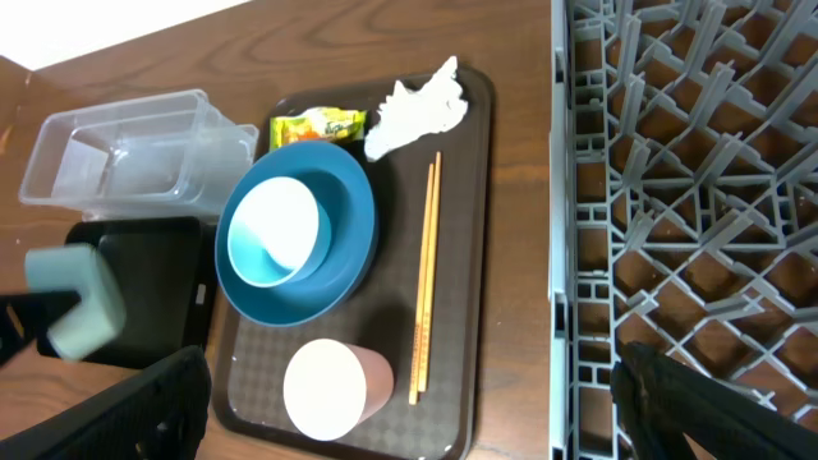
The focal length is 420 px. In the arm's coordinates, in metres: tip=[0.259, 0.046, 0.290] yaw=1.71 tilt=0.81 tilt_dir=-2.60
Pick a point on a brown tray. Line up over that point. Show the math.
Brown tray: at (407, 432)
Going straight down, the gripper lands at: (537, 364)
Offset right in the picture ≈ -0.121 m
Offset up in the picture ≈ -0.061 m
Picture right, in the arm's axes = (cos(yaw), sin(yaw)) = (cos(1.71), sin(1.71)) = (-0.139, 0.990)
Picture up, in the arm's axes = (-sin(yaw), cos(yaw)) = (-0.990, -0.139)
Move = offset right × picture right + offset up × picture up = -0.121 × (-0.139, 0.990) + (-0.061) × (-0.990, -0.139) = (0.077, -0.111) m
Target = tip + move = (0.259, 0.046) + (0.077, -0.111) = (0.336, -0.065) m
Distance to move = √(0.077² + (-0.111)²) = 0.135 m
Lined up before the move (within 0.02 m)? 0.135 ≥ 0.02, so no
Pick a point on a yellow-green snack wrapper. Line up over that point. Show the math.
Yellow-green snack wrapper: at (325, 123)
Going straight down, the gripper lands at: (537, 364)
Offset right in the picture ≈ -0.221 m
Offset up in the picture ≈ 0.274 m
Picture right, in the arm's axes = (cos(yaw), sin(yaw)) = (cos(1.71), sin(1.71)) = (-0.139, 0.990)
Picture up, in the arm's axes = (-sin(yaw), cos(yaw)) = (-0.990, -0.139)
Move = offset right × picture right + offset up × picture up = -0.221 × (-0.139, 0.990) + 0.274 × (-0.990, -0.139) = (-0.241, -0.257) m
Target = tip + move = (0.259, 0.046) + (-0.241, -0.257) = (0.018, -0.211) m
Distance to move = √((-0.241)² + (-0.257)²) = 0.352 m
Lined up before the move (within 0.02 m)? 0.352 ≥ 0.02, so no
